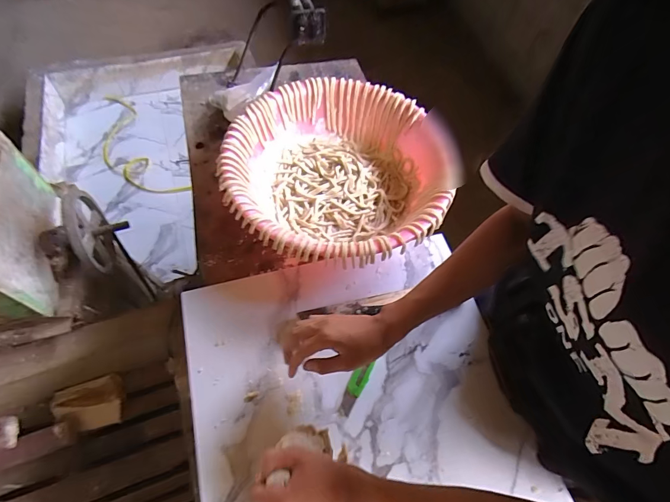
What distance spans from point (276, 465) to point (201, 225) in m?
0.457

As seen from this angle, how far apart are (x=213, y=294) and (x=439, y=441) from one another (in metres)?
0.430

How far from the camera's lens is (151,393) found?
885 millimetres

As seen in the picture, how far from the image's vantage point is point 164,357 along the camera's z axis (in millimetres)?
932

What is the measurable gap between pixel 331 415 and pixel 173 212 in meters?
1.457

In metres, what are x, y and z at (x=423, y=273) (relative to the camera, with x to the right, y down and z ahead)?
(0.164, 0.041, 0.674)

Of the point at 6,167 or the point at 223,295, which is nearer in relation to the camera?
the point at 223,295

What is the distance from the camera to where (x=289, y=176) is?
75.8cm

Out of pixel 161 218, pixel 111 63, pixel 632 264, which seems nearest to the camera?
pixel 632 264

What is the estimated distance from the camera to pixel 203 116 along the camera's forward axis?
86.3 cm

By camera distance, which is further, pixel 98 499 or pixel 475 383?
pixel 98 499

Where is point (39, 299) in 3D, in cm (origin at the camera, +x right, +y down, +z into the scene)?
(-58.8, 9.6, 72.2)

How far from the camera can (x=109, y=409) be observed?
2.789 ft

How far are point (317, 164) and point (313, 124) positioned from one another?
0.103 metres

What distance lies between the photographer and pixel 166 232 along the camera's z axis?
1641 mm

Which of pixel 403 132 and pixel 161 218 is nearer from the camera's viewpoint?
pixel 403 132

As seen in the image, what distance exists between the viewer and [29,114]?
166.3 centimetres

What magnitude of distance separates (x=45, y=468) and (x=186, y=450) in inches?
11.73

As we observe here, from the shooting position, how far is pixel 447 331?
2.015ft

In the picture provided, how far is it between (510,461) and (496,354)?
5.98 inches

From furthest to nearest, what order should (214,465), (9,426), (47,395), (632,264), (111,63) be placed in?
1. (111,63)
2. (47,395)
3. (9,426)
4. (214,465)
5. (632,264)

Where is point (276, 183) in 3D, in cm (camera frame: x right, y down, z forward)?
(-12.2, -14.0, 75.1)

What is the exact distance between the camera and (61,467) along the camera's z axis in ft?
2.684
